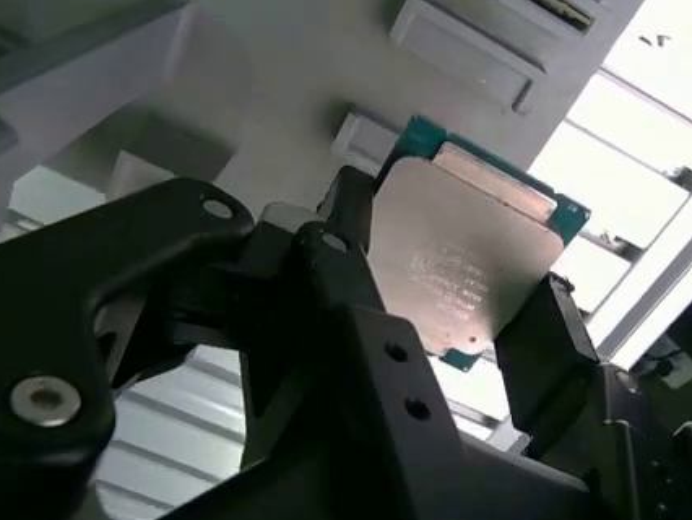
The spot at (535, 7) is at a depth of 21 centimeters.
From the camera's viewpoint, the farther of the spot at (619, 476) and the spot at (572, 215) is the spot at (572, 215).
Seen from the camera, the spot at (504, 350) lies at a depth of 15 centimeters.
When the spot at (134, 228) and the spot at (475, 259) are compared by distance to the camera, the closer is the spot at (134, 228).
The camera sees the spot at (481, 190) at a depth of 13 centimeters.
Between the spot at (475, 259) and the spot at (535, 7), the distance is 11 centimeters.
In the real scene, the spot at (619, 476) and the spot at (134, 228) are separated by 8 centimeters, point to point.
